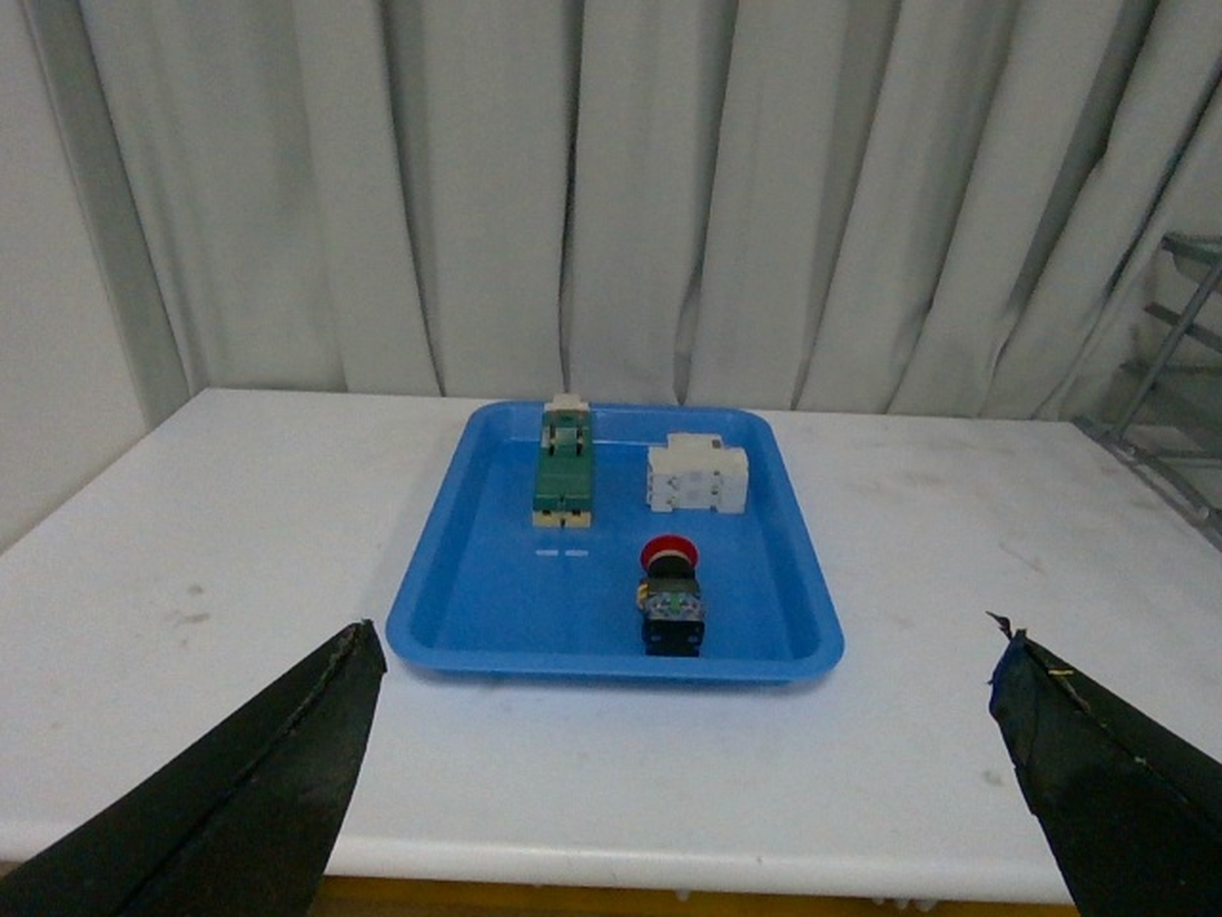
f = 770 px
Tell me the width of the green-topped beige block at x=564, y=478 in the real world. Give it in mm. 43 millimetres
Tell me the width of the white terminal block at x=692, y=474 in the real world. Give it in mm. 75 millimetres
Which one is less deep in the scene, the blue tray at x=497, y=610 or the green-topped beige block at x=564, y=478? The blue tray
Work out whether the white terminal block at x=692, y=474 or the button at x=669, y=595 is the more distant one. The white terminal block
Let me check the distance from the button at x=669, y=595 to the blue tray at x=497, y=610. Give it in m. 0.114 metres
